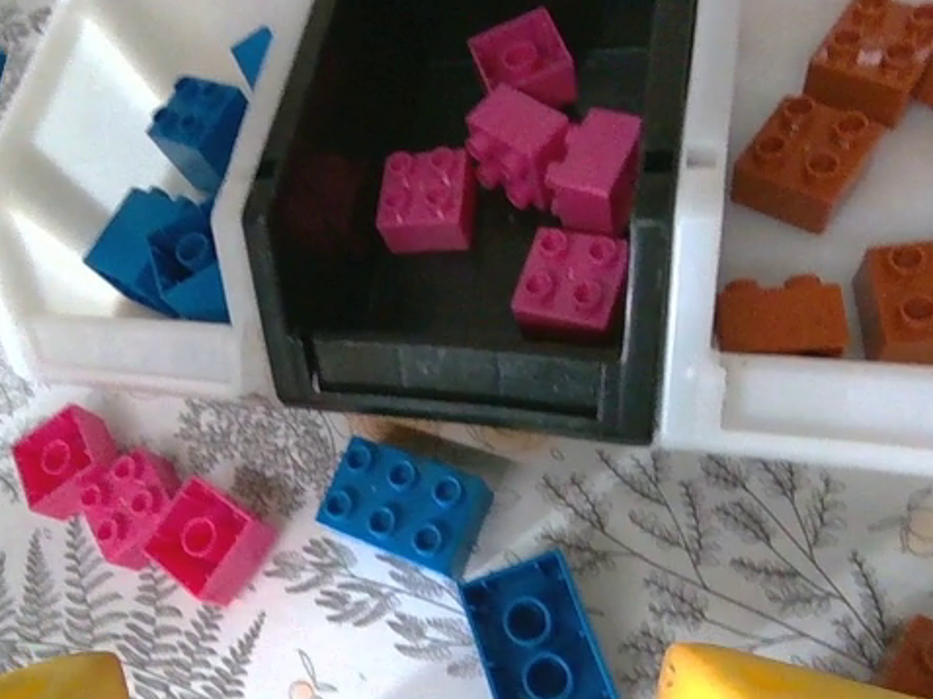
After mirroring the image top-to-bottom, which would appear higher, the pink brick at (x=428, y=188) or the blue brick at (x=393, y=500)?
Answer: the blue brick
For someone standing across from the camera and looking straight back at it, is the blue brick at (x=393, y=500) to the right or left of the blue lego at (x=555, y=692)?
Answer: right
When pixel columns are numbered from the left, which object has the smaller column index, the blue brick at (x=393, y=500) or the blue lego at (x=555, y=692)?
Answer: the blue brick
